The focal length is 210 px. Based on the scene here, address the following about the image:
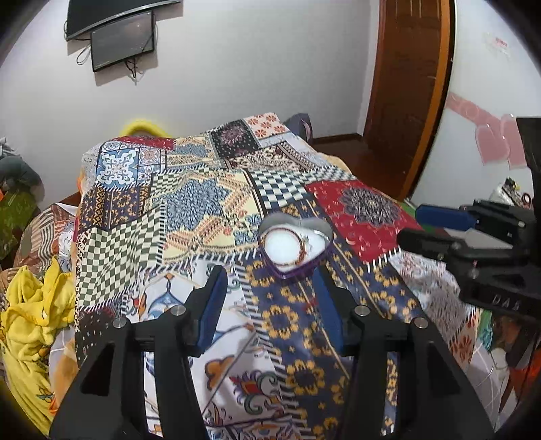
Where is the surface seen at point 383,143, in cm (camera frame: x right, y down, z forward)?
(109.7, -72.5, 172.2)

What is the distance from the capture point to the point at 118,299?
0.763 ft

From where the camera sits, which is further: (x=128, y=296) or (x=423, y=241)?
(x=128, y=296)

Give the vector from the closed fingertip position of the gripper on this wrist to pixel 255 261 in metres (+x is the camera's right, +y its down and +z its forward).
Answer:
(-0.022, 0.024, 0.149)

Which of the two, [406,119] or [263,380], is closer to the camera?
[263,380]

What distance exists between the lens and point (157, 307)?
0.607ft

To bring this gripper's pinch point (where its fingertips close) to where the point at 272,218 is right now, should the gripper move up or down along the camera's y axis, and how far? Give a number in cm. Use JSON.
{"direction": "up", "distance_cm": 3.5}

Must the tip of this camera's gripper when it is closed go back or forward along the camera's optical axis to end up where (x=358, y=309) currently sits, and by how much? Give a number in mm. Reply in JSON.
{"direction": "back", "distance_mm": 55}

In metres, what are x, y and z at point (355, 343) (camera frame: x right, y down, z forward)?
(0.031, 0.046, 0.062)

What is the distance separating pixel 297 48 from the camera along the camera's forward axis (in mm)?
1164

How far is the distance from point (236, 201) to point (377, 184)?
1.500 m

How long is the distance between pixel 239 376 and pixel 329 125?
80.79 inches

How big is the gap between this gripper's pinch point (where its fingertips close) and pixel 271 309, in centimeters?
11.6

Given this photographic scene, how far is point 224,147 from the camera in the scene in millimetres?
679

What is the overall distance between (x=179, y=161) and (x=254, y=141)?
270mm

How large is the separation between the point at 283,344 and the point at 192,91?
55.07 inches

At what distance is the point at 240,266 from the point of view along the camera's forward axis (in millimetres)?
271

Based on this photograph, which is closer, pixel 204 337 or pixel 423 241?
pixel 204 337

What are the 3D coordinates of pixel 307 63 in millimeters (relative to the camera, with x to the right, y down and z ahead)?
(283, -1213, 1280)

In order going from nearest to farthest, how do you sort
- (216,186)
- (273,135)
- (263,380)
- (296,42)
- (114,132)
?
(263,380)
(216,186)
(273,135)
(114,132)
(296,42)

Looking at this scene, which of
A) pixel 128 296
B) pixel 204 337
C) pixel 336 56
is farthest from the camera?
pixel 336 56

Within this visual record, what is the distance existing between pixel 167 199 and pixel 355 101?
2.083 m

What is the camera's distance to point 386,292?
21.8cm

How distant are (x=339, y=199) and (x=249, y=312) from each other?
243mm

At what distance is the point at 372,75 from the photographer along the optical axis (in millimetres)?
1522

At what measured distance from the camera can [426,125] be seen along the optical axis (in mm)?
816

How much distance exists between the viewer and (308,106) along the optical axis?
156.4cm
